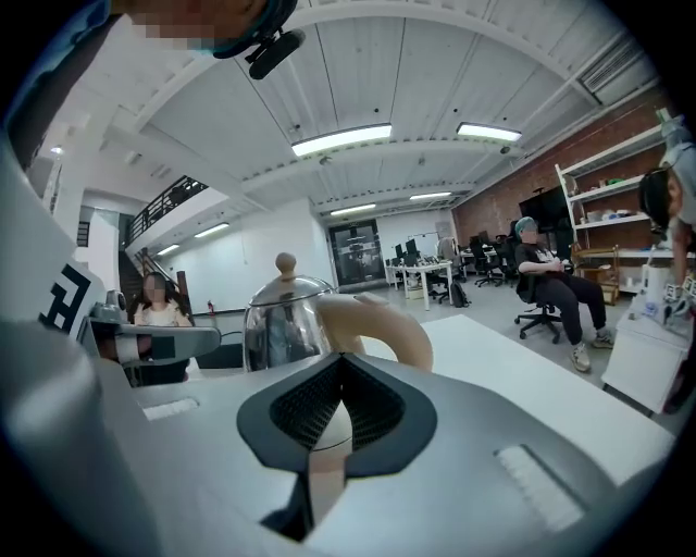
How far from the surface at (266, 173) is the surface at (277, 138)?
79.1 cm
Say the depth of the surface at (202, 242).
387.0 cm
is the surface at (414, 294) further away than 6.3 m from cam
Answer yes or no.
no
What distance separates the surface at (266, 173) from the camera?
240.3 cm
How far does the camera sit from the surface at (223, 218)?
360.5 cm
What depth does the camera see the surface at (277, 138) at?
174.9 cm
